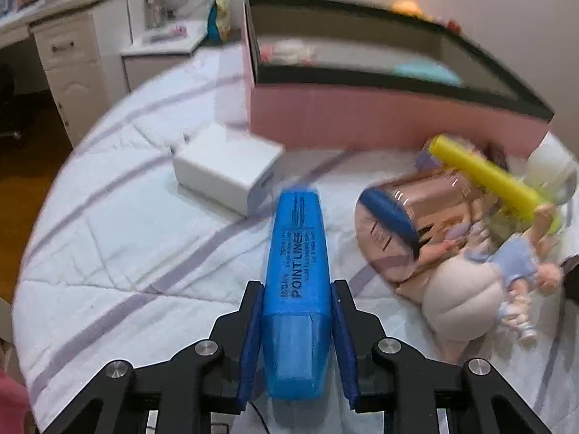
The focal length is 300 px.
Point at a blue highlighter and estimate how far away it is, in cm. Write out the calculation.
Pixel: (296, 300)
Edge pixels: (264, 294), (330, 294)
Size in the image = 330 - 264 = 66 px
Physical size ≈ 2.4 cm
Depth = focal length * physical size / size in the image = 300 * 2.4 / 66 = 10.9 cm
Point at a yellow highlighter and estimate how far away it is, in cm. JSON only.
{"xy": [522, 198], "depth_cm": 14.4}
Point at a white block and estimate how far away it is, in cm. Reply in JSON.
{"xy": [228, 165], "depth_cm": 15.0}
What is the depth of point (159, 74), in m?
1.009
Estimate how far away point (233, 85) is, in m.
0.241
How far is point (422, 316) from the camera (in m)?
0.129
